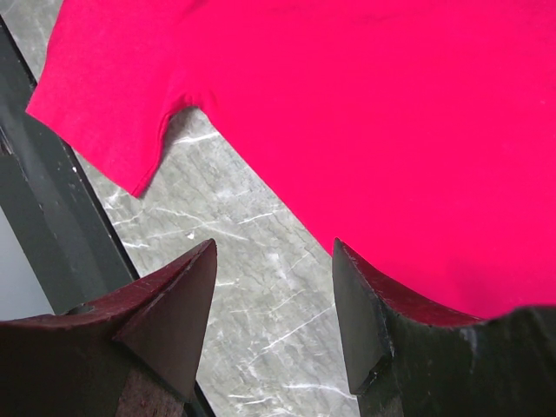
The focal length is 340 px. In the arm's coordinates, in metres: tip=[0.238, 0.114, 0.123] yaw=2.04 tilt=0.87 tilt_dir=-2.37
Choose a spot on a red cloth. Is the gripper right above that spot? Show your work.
Red cloth: at (396, 119)
Where the gripper would land: (330, 223)
Offset right in the image ≈ 0.046 m
Offset up in the image ≈ 0.074 m
Image right, in the arm's axes = (cos(yaw), sin(yaw)) = (cos(2.04), sin(2.04)) = (-0.452, 0.892)
Image up, in the arm's axes = (-sin(yaw), cos(yaw)) = (-0.892, -0.452)
Move = offset right * image right + offset up * image up = 0.046 * (-0.452, 0.892) + 0.074 * (-0.892, -0.452) = (-0.087, 0.008) m
Target = tip + move = (0.238, 0.114) + (-0.087, 0.008) = (0.151, 0.122) m
Length of the move = sqrt((-0.087)^2 + 0.008^2) = 0.087 m
Lined up (within 0.02 m)? 0.087 >= 0.02, so no
